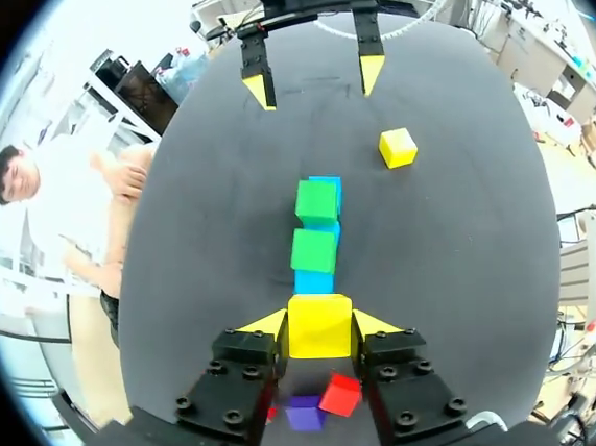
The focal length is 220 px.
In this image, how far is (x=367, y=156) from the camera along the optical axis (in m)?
0.24

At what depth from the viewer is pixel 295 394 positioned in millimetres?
179

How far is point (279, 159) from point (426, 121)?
203 mm

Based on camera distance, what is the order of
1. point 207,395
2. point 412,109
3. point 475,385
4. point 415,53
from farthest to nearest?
point 415,53 > point 412,109 > point 475,385 > point 207,395

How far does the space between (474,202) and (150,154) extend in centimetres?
79.4

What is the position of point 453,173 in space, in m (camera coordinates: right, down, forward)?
(0.181, -0.061, 0.206)

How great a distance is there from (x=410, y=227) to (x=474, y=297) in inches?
4.18

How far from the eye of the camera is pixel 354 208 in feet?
0.73

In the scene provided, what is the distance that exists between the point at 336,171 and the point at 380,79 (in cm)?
18.8

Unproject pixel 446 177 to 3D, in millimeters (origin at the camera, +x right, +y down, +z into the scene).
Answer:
(169, -54, 207)

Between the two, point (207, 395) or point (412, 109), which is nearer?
point (207, 395)

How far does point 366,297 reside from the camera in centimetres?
19.5

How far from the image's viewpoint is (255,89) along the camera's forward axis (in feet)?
0.57

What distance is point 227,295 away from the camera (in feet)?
0.75

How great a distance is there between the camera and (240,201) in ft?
0.85

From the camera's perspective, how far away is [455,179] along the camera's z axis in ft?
0.67

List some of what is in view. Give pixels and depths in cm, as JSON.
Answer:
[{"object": "purple cube", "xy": [305, 413], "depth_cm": 14.6}, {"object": "yellow cube", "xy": [320, 326], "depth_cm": 9.4}]

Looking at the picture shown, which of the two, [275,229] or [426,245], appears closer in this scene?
[426,245]
